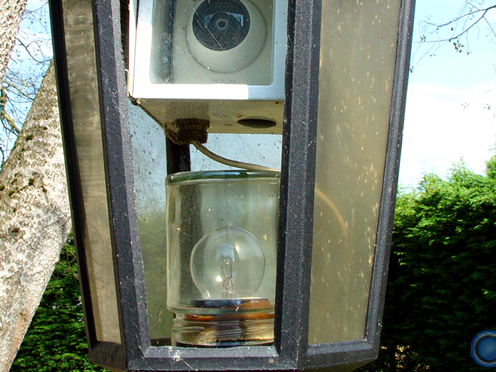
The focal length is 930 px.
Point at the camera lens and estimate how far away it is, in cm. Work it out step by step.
Position in the image: (221, 23)
Edges: (195, 35), (248, 10)
Apparent size = √((248 − 195)² + (35 − 10)²) = 59 px
True size ≈ 4.4 cm
Depth = focal length × true size ÷ apparent size = 930 × 4.4 ÷ 59 = 69.4 cm
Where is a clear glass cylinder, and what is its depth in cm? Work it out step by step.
Position in the image: (222, 257)
Edges: (221, 345), (223, 171)
Apparent size = √((223 − 221)² + (345 − 171)²) = 174 px
True size ≈ 12.9 cm
Depth = focal length × true size ÷ apparent size = 930 × 12.9 ÷ 174 = 68.9 cm
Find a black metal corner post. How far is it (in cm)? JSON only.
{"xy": [299, 129], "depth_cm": 59.3}
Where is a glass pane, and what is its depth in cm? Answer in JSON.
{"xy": [350, 130], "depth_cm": 64.3}
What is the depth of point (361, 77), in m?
0.66
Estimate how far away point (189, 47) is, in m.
0.71
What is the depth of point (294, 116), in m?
0.59
